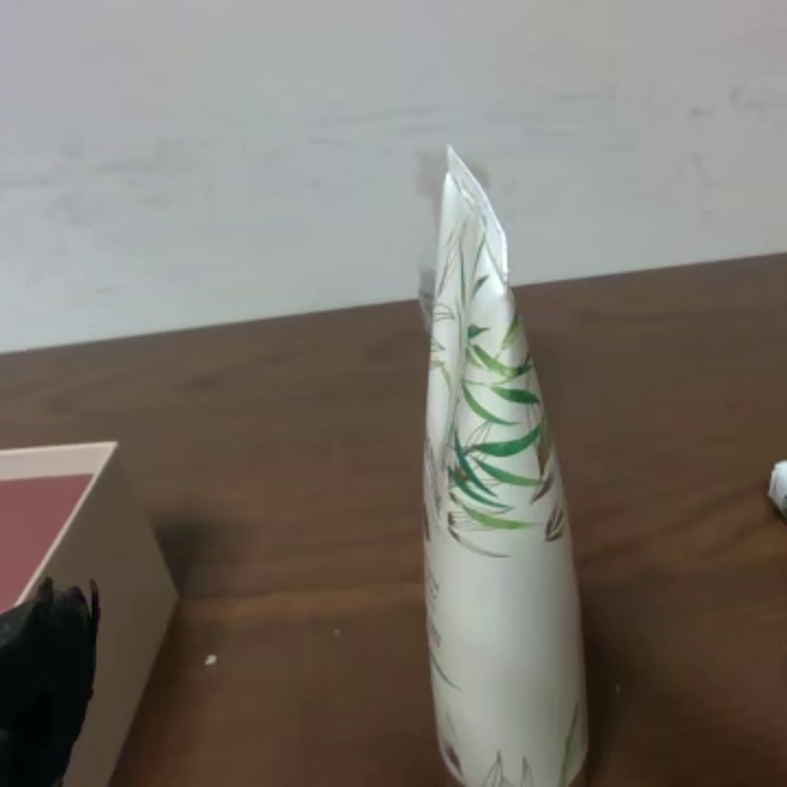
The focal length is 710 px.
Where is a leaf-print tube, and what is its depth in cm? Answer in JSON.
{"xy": [501, 578], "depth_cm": 17.6}
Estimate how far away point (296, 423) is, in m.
0.462
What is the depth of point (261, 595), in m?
0.335
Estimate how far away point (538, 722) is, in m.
0.200
